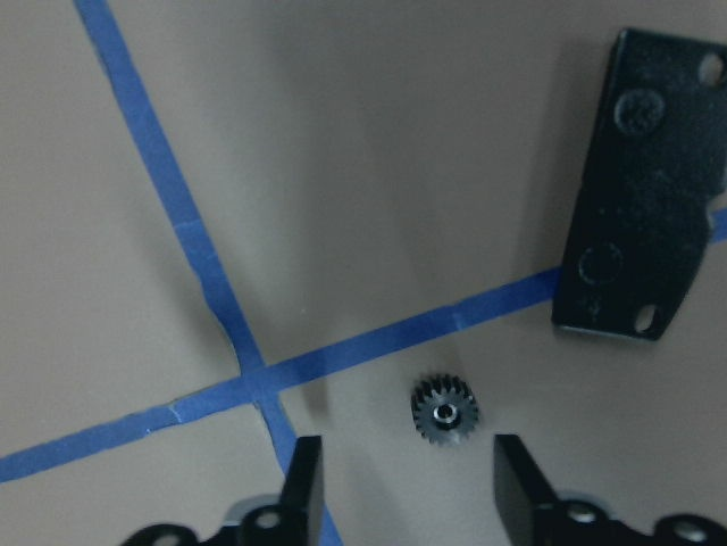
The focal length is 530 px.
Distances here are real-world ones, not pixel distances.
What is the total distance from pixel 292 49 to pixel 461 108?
0.177 feet

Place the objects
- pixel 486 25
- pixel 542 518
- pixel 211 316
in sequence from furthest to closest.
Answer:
pixel 211 316, pixel 486 25, pixel 542 518

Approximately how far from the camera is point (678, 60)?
150 millimetres

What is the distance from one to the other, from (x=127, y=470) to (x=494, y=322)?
14.0cm

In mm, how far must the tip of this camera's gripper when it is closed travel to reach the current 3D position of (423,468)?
30

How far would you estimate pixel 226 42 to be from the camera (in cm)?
15.7

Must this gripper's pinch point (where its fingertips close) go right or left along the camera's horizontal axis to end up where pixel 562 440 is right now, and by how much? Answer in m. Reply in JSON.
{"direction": "right", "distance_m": 0.056}

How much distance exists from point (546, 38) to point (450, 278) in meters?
0.078

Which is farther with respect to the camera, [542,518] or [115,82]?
[115,82]

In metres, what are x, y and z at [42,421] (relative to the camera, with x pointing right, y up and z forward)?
(-0.114, -0.051, 0.184)

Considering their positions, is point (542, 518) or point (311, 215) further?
point (311, 215)

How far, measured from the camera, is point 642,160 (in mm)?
155

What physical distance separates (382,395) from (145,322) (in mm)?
83

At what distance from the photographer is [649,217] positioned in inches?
6.21

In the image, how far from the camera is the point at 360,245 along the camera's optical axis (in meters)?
0.170

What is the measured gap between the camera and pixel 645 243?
0.523 feet

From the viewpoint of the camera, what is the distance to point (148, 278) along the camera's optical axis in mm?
173

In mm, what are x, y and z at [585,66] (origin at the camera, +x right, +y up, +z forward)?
(66, 62, 158)

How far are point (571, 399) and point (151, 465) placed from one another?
149 millimetres

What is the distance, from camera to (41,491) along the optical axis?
0.191 m

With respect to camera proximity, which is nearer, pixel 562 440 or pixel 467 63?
pixel 467 63

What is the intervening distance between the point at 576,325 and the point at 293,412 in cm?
9.8

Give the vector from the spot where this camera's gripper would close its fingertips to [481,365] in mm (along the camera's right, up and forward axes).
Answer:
(26, 27, 18)

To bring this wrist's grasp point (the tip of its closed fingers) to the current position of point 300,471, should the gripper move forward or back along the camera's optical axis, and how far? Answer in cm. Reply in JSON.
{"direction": "back", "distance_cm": 2.7}

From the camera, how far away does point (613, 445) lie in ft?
0.606

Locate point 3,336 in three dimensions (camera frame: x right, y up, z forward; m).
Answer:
(-0.123, -0.021, 0.178)

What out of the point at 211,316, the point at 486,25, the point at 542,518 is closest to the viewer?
the point at 542,518
